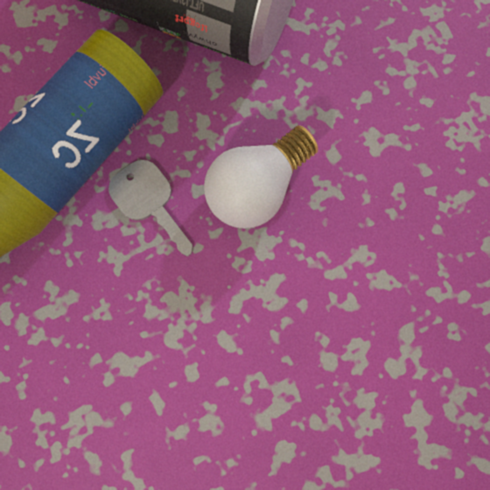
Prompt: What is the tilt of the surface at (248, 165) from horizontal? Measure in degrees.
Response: about 13°

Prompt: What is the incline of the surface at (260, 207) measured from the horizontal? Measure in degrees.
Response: about 52°

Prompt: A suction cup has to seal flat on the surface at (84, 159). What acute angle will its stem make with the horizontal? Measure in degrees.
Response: about 21°

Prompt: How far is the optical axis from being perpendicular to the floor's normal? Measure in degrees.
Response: about 78°

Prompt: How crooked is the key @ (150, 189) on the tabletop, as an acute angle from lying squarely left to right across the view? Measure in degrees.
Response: about 52°

